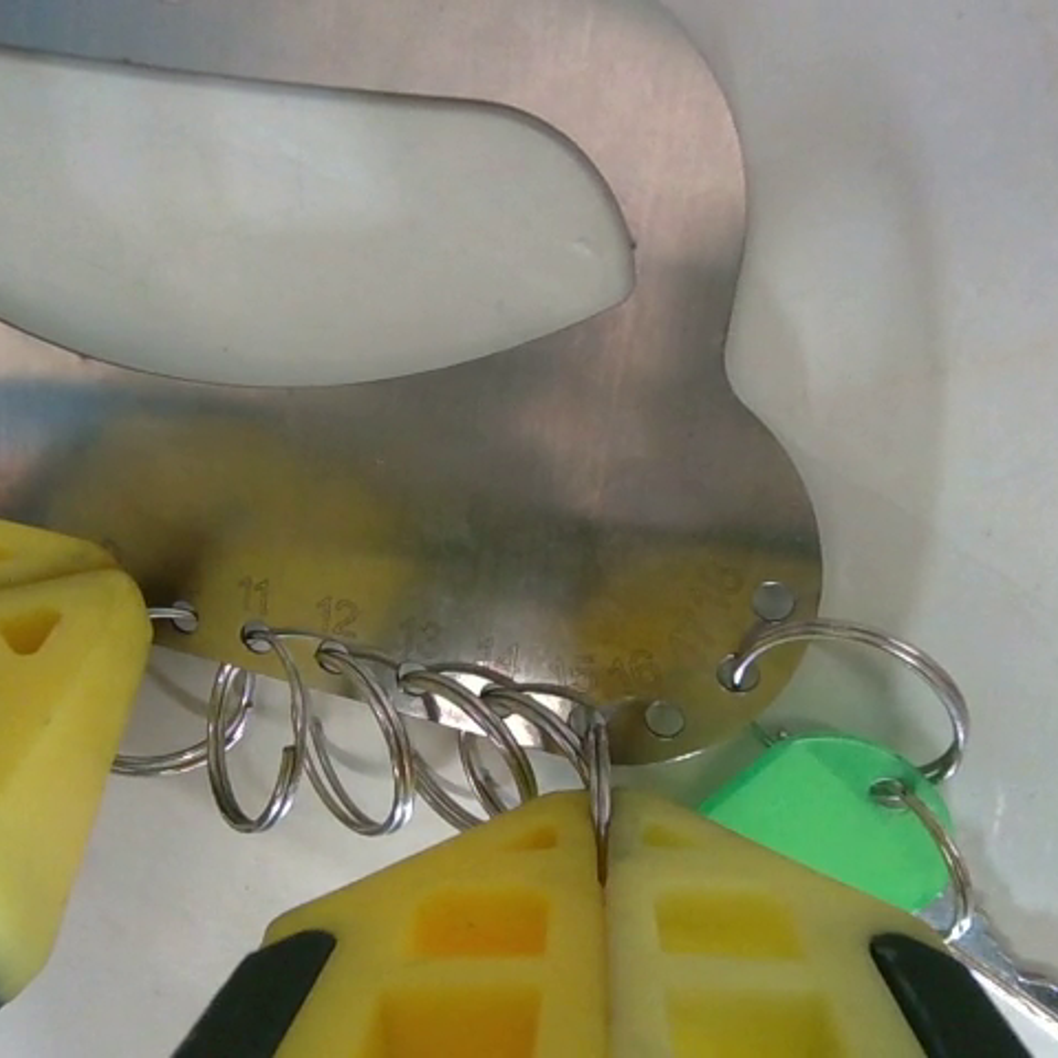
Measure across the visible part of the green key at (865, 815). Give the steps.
Real size ≈ 2.1 cm
Edge pixels: (755, 764), (941, 851)
Size in pixels = √((941 - 755)² + (851 - 764)²) = 205 px
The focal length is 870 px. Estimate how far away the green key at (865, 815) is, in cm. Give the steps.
Distance from the camera = focal length · real size / size in pixels = 870 · 2.1 / 205 = 8.9 cm
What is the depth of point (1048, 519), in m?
0.082
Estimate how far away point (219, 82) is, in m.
0.089
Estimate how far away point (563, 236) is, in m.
0.085
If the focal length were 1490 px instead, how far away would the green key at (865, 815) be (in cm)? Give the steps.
Distance from the camera = focal length · real size / size in pixels = 1490 · 2.1 / 205 = 15.3 cm
